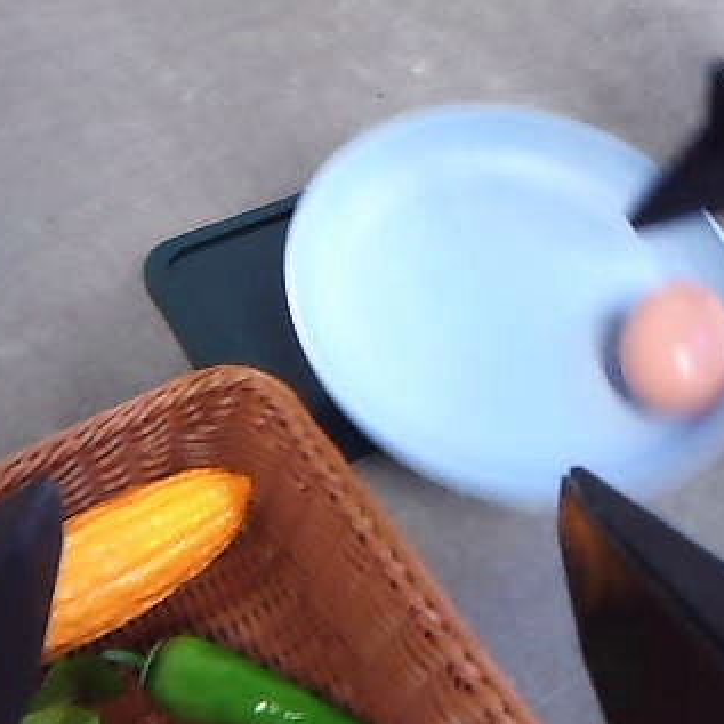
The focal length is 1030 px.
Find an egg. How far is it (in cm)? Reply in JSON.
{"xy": [674, 343], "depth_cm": 46.3}
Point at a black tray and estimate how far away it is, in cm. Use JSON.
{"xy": [213, 279], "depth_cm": 57.6}
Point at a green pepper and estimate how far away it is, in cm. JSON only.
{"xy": [202, 684], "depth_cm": 39.2}
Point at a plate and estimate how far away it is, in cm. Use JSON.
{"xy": [467, 261], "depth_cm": 51.8}
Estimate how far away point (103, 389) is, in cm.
53.0
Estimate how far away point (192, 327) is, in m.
0.552
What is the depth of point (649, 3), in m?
0.784
